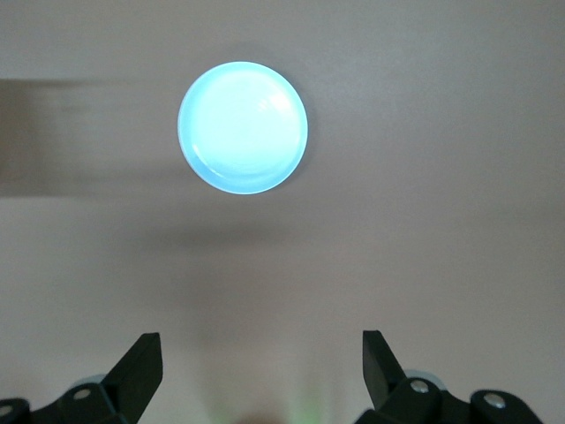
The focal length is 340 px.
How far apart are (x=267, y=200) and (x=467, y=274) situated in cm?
35.0

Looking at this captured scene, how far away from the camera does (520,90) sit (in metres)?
0.479

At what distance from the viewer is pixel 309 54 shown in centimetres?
47.4

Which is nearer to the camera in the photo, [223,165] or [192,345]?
[223,165]

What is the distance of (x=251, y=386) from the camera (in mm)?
626

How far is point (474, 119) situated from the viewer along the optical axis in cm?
49.1

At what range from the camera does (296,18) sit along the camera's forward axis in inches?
18.18

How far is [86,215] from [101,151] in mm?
108

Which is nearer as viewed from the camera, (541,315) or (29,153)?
(29,153)

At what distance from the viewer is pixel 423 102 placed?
48.6 centimetres

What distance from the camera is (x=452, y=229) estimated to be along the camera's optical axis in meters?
0.537

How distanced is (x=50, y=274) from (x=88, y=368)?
193 millimetres

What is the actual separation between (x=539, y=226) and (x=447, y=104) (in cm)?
24.8

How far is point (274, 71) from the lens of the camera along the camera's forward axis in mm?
480

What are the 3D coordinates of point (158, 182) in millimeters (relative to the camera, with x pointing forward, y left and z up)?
(527, 195, 48)

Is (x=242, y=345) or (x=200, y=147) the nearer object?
(x=200, y=147)

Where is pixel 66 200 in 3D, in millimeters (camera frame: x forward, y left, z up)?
(537, 345, 21)
